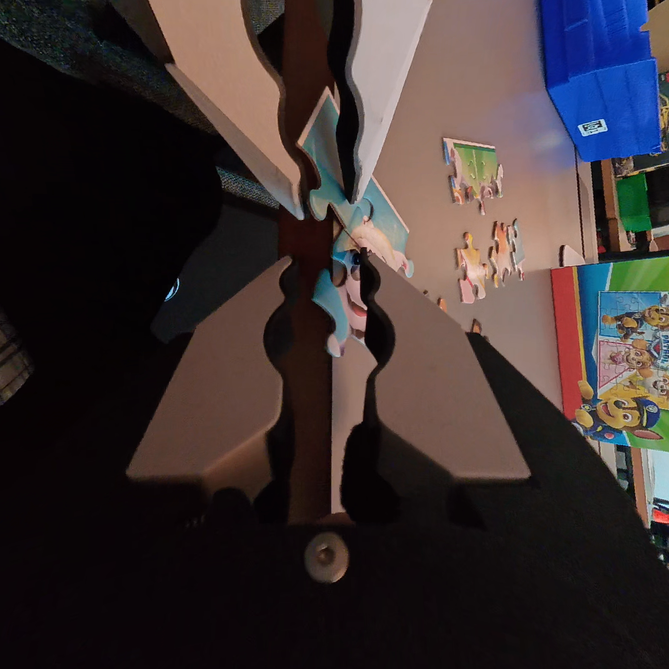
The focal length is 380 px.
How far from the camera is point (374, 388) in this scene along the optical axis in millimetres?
81

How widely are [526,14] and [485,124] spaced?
0.798 ft

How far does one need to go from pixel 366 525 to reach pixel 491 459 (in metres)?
0.03

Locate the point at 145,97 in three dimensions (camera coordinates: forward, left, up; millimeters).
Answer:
(771, 413, 523)

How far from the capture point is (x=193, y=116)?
855 mm

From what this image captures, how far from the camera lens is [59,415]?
19.2 cm

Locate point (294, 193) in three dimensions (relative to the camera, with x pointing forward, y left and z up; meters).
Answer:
(0.118, 0.013, 0.046)

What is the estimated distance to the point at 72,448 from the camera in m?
0.07

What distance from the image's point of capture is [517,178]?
1.090ft

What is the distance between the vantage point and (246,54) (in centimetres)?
8.3

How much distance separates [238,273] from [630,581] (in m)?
0.95

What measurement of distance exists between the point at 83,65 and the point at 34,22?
0.09 meters

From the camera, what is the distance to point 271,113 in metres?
0.10

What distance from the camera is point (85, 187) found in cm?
20.9

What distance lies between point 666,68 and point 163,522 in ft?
7.67

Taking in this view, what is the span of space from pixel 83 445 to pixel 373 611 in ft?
0.18

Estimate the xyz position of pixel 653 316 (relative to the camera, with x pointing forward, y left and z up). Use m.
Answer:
(0.357, -0.296, 0.021)

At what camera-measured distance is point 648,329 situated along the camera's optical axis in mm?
361
